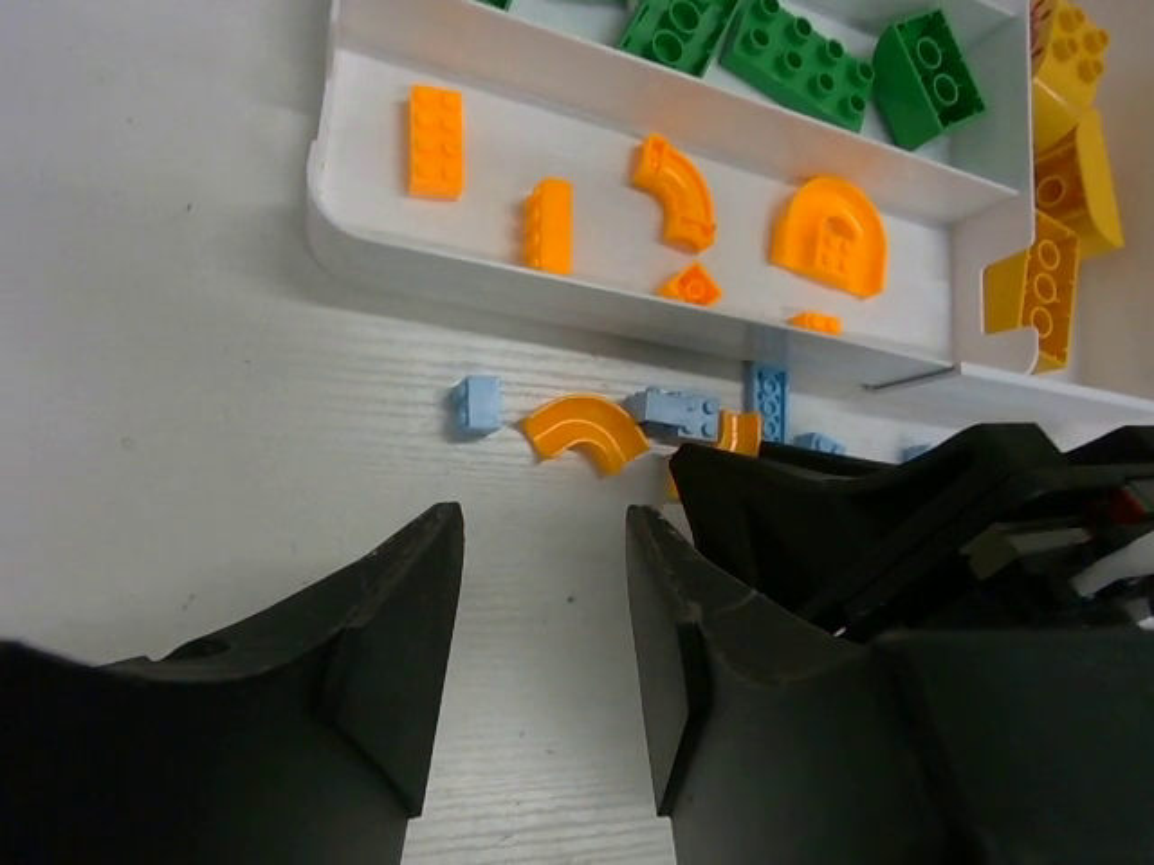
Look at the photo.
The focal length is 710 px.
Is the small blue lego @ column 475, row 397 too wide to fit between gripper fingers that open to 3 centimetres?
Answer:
no
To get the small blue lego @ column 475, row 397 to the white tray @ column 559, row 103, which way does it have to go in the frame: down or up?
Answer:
up
